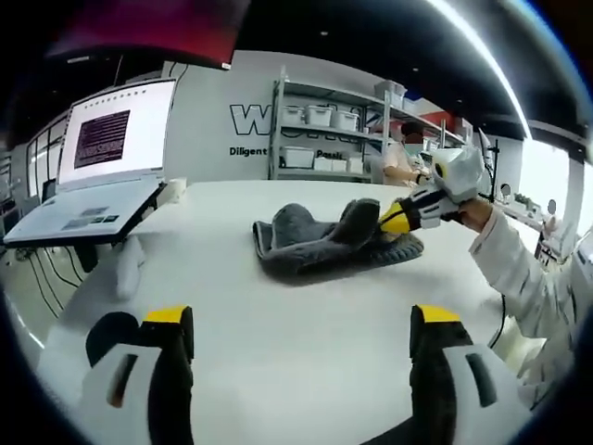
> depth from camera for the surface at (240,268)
The camera is 32.0 cm from the surface at (240,268).
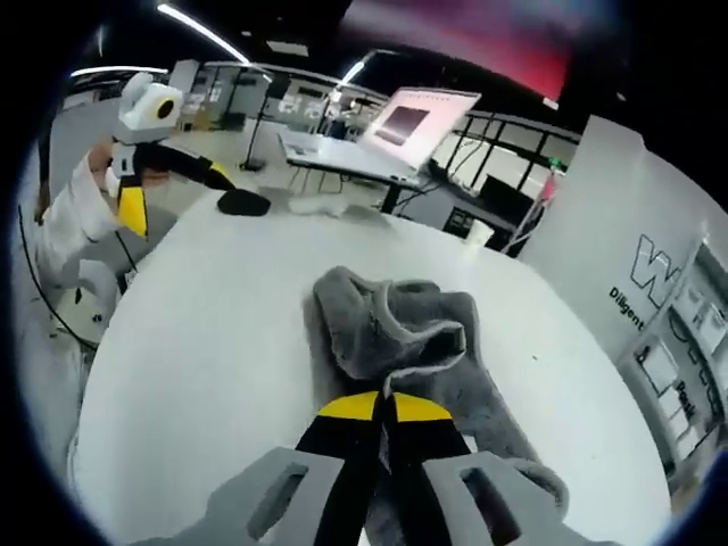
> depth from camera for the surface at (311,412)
The camera is 16.5 cm from the surface at (311,412).
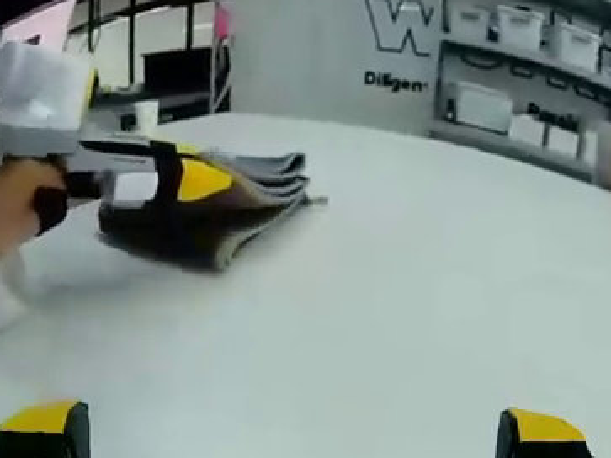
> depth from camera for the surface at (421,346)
The camera is 22.4 cm from the surface at (421,346).
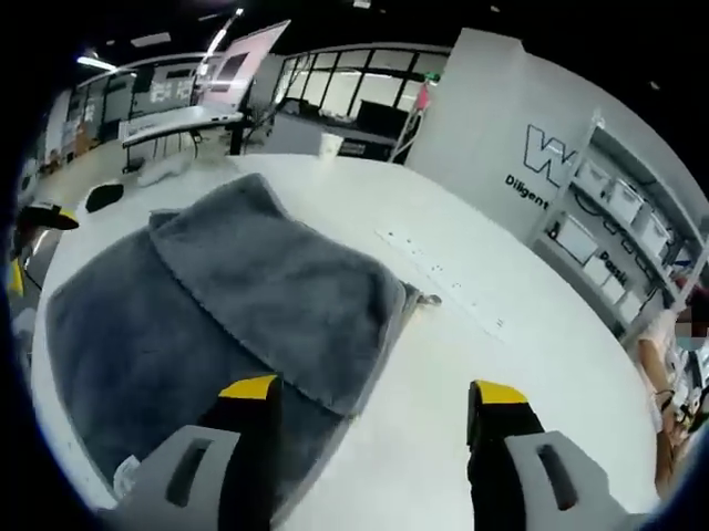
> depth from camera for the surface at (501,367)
The camera is 14.9 cm from the surface at (501,367).
